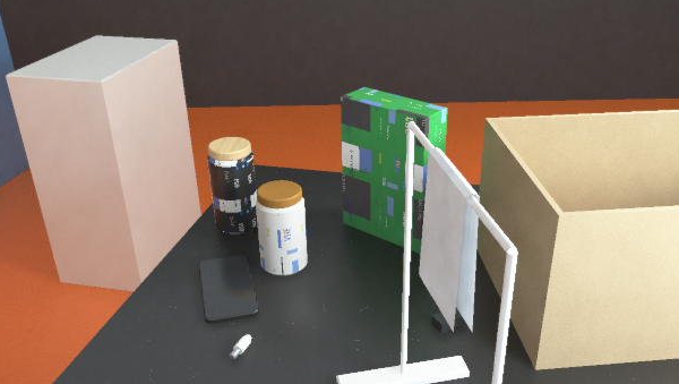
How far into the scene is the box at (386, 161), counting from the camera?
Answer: 103.1 cm
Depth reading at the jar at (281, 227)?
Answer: 96.6 cm
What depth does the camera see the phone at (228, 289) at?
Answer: 97.0 cm
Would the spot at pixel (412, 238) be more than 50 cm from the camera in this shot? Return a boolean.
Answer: True
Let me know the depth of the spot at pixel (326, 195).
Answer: 124.6 cm
